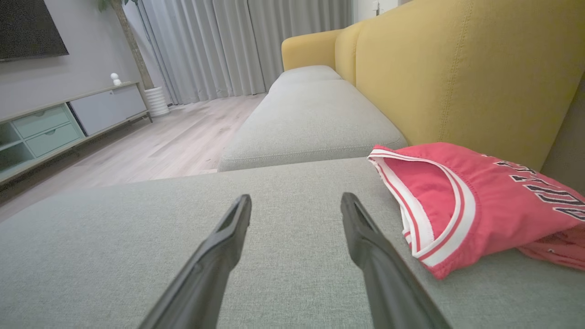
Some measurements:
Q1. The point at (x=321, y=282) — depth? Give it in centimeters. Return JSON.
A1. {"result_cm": 22.2}

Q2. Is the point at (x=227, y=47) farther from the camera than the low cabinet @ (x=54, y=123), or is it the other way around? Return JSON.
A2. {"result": "point at (x=227, y=47)"}

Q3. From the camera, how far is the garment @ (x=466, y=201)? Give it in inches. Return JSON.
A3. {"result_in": 9.0}

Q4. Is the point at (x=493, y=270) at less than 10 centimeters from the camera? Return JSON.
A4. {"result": false}

